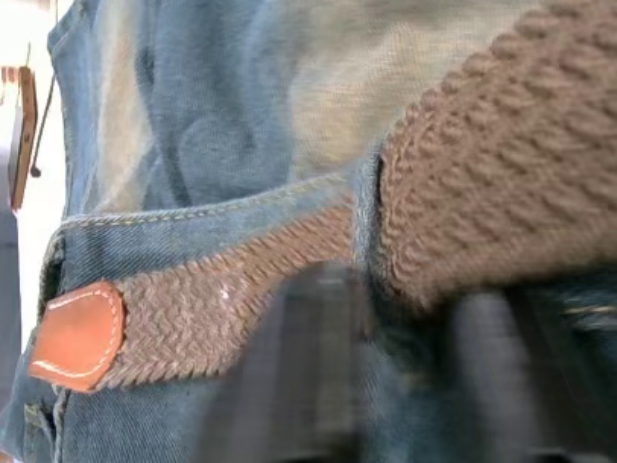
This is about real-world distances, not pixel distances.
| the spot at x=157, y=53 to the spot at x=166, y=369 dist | 4 inches. |
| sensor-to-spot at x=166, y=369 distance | 5 inches. |
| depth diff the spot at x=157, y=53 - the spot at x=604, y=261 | 6 inches. |
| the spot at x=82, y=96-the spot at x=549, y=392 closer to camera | The spot at x=549, y=392. |
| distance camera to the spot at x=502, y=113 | 3 inches. |
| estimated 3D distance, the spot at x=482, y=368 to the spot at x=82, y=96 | 16 inches. |
